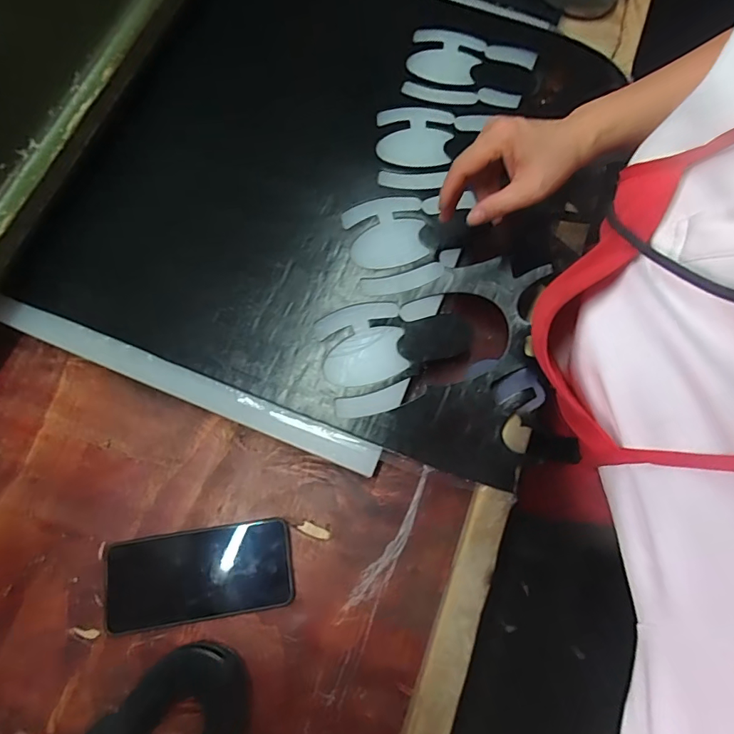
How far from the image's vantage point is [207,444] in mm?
459

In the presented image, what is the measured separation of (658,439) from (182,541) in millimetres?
391

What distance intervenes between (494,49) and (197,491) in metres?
0.60

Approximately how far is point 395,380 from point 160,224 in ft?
1.02

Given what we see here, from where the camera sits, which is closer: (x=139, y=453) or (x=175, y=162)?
(x=139, y=453)

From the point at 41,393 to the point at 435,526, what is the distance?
0.41 metres

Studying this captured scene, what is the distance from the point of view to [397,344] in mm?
461

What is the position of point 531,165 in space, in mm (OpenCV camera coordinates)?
(133, -163, 381)

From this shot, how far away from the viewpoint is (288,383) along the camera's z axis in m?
0.45

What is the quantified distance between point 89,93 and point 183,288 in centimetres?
19.8

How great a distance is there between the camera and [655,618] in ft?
0.74

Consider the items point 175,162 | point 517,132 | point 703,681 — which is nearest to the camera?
point 703,681

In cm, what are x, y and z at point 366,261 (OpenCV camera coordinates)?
(0.0, -11.0, 48.9)

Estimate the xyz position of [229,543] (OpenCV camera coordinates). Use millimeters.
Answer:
(-126, 162, 433)

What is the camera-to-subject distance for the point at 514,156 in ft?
1.25

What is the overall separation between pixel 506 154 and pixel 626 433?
24.5 centimetres

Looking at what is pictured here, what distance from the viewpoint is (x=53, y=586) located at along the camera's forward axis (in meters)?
0.42

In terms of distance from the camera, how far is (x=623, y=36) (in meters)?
0.61

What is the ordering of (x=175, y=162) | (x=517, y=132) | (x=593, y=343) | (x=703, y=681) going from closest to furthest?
(x=703, y=681) → (x=593, y=343) → (x=517, y=132) → (x=175, y=162)

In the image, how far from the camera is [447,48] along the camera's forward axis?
560 millimetres

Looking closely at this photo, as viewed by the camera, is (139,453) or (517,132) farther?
(139,453)

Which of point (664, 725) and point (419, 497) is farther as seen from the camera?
point (419, 497)

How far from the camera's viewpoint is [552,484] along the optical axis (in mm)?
561
